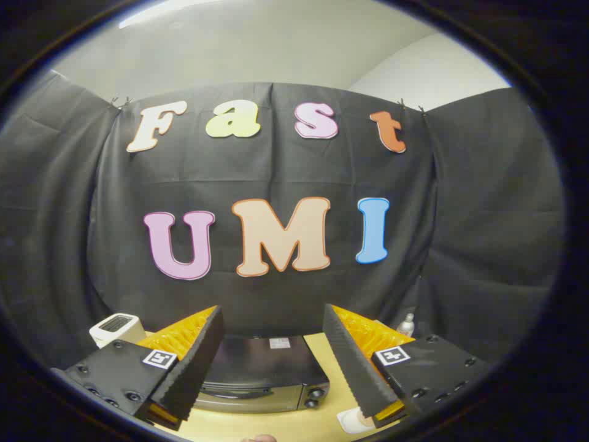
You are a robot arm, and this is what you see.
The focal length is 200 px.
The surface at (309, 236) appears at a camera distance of 0.724 m.
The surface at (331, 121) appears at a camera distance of 0.781 m.
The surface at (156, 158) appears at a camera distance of 0.656 m.
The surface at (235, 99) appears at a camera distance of 0.721 m.
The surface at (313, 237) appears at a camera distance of 0.726 m.
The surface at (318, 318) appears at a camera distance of 0.731 m.
